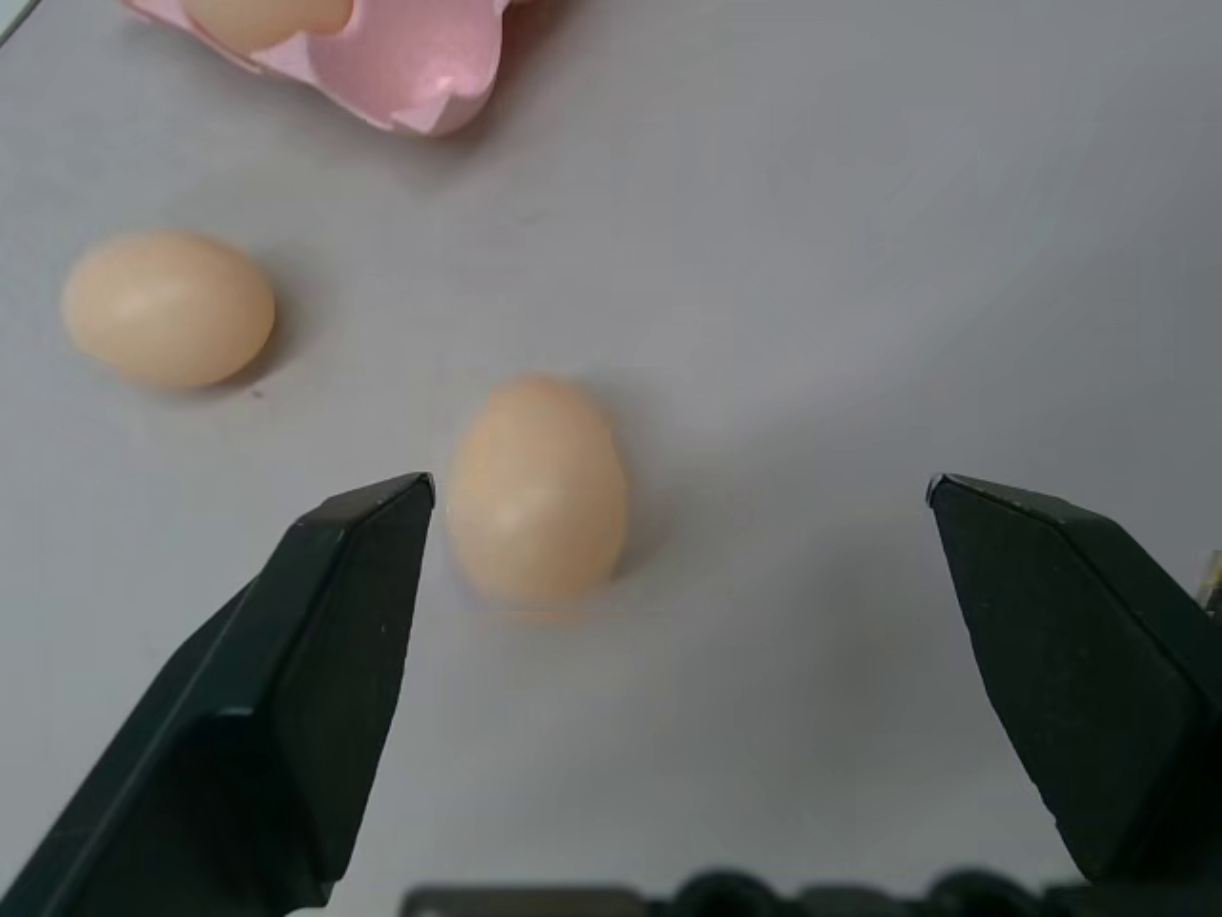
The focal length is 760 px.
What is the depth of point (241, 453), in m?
0.188
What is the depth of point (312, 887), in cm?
6.8
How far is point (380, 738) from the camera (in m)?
0.081
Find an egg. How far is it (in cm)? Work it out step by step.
Position in the image: (172, 306)
Endpoints: (168, 230), (168, 386)
Apparent size = 386 − 230 = 156 px
Physical size ≈ 3.7 cm
Distance = focal length × physical size ÷ apparent size = 760 × 3.7 ÷ 156 = 18.0 cm
